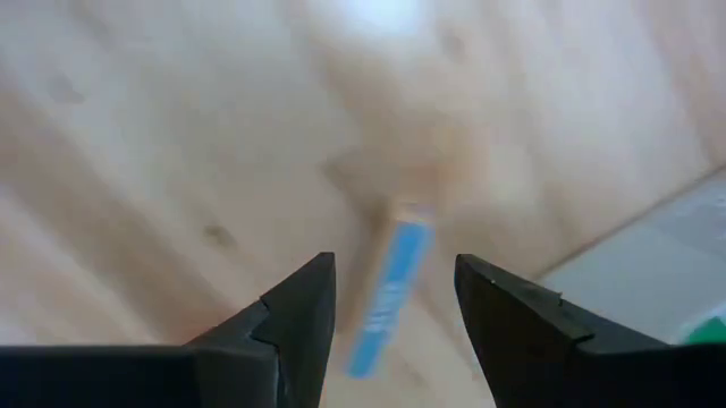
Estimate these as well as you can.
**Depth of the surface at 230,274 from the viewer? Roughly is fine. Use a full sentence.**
By my estimate, the surface at 230,274 is 6 in from the camera.

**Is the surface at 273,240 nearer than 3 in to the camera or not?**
no

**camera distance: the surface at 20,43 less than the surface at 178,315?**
yes

